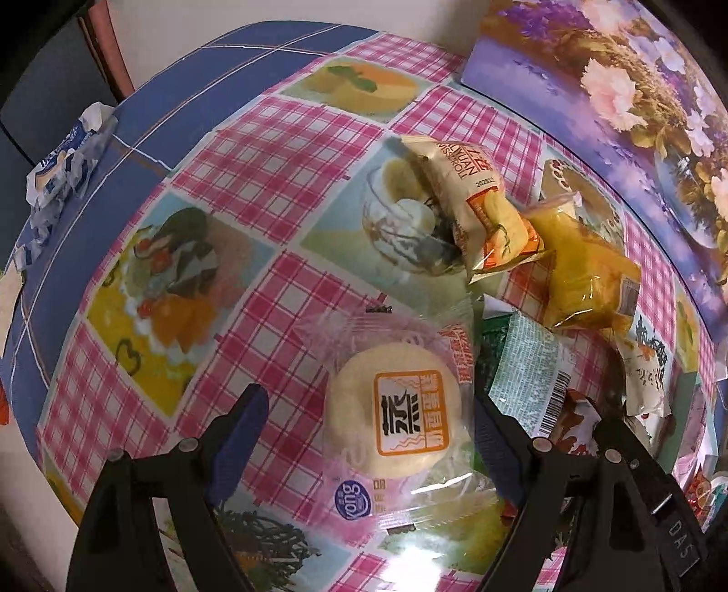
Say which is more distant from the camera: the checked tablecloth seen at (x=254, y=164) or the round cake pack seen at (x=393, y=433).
The checked tablecloth
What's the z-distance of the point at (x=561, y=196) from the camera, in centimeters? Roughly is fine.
Around 13 centimeters
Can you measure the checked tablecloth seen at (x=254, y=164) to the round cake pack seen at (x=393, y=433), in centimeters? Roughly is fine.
Around 19 centimeters
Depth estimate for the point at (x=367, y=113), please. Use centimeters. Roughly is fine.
Around 19 centimeters
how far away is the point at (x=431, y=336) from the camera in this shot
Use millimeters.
Around 107 millimeters
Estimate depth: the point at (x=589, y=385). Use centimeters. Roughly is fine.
Around 14 centimeters
